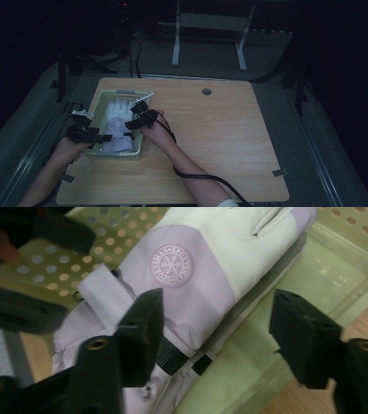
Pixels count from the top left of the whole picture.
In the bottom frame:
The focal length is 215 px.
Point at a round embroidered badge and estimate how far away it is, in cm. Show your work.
Pixel: (171, 265)
Edge pixels: (151, 265), (192, 265)
Apparent size = 192 - 151 = 41 px
Physical size ≈ 2.8 cm
Distance = focal length × physical size / apparent size = 215 × 2.8 / 41 = 14.7 cm
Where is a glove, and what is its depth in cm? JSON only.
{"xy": [195, 270], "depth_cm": 13.8}
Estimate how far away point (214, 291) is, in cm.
12.9
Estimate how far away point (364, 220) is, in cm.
18.2
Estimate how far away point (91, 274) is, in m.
0.16
